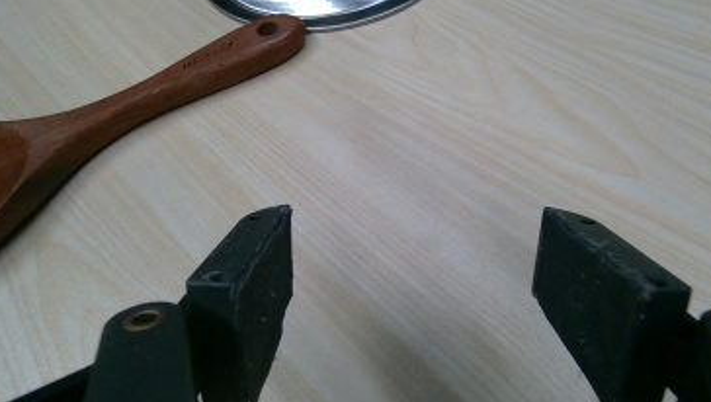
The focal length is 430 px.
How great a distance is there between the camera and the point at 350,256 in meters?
0.147

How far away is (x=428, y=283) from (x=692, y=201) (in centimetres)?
9.8

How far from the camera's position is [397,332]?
0.131 meters

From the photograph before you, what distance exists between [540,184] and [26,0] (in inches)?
11.67

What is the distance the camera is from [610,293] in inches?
2.71

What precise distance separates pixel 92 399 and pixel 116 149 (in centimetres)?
15.7

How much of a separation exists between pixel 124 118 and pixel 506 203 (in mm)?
158

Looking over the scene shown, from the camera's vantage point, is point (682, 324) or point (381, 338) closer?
point (682, 324)

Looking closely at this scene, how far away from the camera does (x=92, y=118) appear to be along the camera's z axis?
17.5 centimetres

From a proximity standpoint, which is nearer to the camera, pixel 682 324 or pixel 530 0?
pixel 682 324

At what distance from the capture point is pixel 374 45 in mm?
202

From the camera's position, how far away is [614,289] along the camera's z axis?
0.068 meters

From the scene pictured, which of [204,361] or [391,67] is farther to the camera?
[391,67]

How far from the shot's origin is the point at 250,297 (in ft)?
0.233

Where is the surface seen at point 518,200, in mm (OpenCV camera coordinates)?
(59, 0, 151)

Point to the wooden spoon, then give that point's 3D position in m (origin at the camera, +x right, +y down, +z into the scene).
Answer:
(106, 116), at (-0.101, -0.035, 0.176)

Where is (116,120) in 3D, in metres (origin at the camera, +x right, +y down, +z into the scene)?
(-0.099, -0.033, 0.179)

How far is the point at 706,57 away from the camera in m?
0.177
